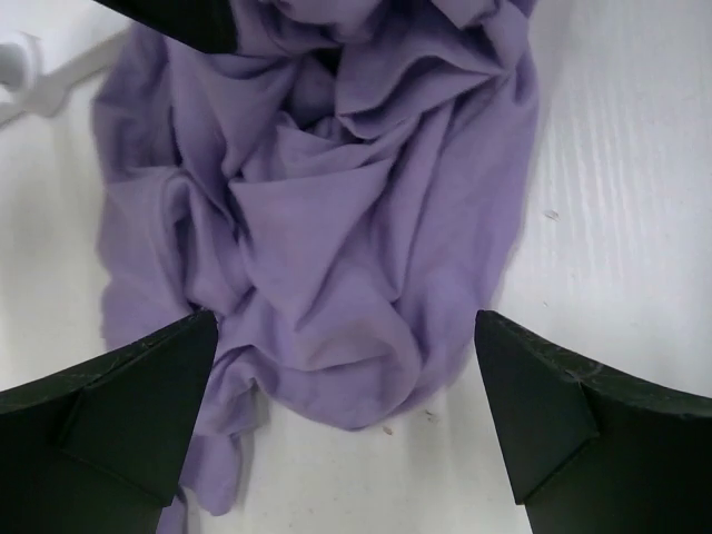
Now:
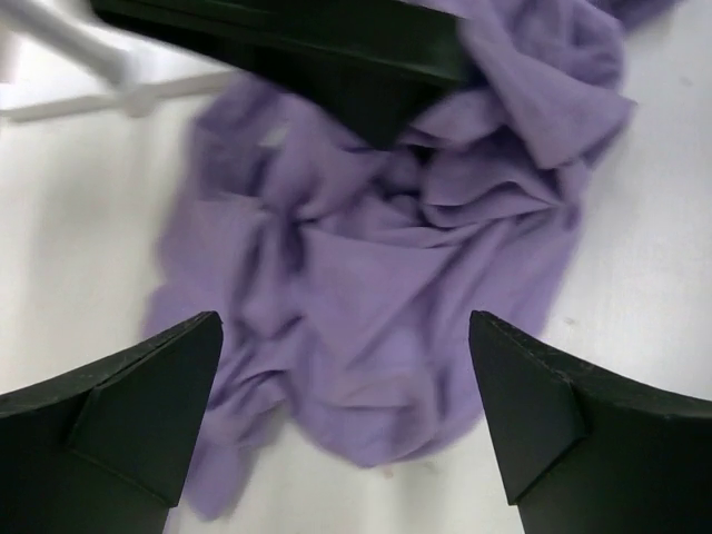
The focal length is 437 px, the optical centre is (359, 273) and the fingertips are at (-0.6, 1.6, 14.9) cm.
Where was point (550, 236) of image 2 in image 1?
[501, 116]
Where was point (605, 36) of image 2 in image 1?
out of view
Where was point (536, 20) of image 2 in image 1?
out of view
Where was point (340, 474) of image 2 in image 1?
[339, 441]
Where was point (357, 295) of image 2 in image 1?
[293, 243]
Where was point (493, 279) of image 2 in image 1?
[445, 186]
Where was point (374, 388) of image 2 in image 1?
[338, 343]
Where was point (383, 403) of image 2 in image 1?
[354, 357]
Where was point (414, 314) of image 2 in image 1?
[366, 249]
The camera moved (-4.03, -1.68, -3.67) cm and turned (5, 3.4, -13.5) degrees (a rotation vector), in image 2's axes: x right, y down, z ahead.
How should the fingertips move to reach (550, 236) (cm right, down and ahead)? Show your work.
Match in image 1: (501, 116)
Lens distortion: small
Without the rotation = (501, 116) rotated by (-5, -3.4, 13.5) degrees = (497, 193)
Disparity in x = 497 - 550 = -53 px
Pixels from centre = 497 - 359 = 138 px
Depth = (focal length * move right - pixels from centre * move ahead) / disparity = (437 * (-4.03) - 138 * (-3.67)) / (-53) = (-1761.11 - (-506.46)) / (-53) = -1254.65 / (-53) = 23.7 cm
Right of the camera = (x - centre x) * depth / focal length = (550 - 359) * 23.7 / 437 = 10.4 cm
Down from the camera = (y - centre y) * depth / focal length = (236 - 273) * 23.7 / 437 = -2.0 cm
From the fingertips = (right, down, depth) - fingertips = (10.4, -2.0, 23.7) - (-0.6, 1.6, 14.9) = (11.0, -3.6, 8.8) cm
Between the fingers? no
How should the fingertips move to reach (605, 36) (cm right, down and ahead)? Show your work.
Match in image 1: out of view, so can't triangulate
Depth ≈ 21.2 cm
Right of the camera ≈ 12.1 cm
Down from the camera ≈ -11.7 cm
From the fingertips = (right, down, depth) - fingertips = (12.1, -11.7, 21.2) - (-0.6, 1.6, 14.9) = (12.7, -13.3, 6.3) cm
Between the fingers? no
